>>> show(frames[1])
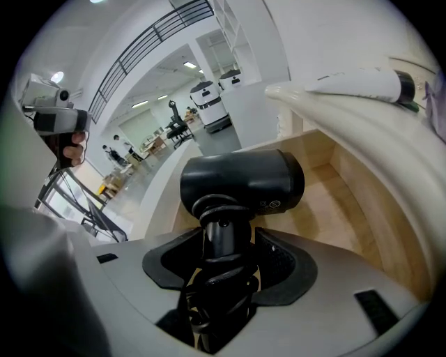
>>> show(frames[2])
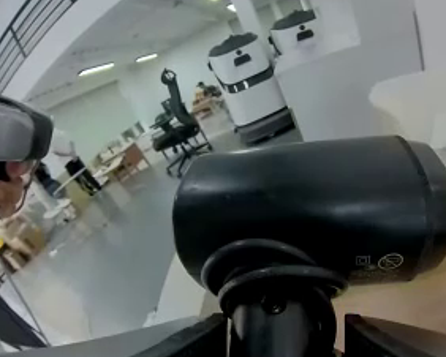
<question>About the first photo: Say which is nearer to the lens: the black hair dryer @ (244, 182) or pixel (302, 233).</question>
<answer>black hair dryer @ (244, 182)</answer>
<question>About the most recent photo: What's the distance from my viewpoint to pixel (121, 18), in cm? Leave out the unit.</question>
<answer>357.1</answer>
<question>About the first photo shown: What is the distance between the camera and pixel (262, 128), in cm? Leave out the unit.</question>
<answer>94.8</answer>
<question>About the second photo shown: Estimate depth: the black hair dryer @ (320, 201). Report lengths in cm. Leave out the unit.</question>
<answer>7.9</answer>
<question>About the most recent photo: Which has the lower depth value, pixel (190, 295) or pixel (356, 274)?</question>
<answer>pixel (356, 274)</answer>
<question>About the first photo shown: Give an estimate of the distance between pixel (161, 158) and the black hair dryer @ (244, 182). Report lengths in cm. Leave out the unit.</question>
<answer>331.1</answer>
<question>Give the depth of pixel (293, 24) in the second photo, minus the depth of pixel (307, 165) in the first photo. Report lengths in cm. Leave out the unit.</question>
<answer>196.9</answer>
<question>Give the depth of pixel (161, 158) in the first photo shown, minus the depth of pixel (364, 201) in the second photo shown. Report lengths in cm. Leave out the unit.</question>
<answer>268.1</answer>
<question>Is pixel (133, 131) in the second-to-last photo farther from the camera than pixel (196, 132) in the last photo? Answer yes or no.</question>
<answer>yes</answer>
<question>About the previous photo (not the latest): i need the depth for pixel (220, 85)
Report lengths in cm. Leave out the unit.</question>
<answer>202.4</answer>
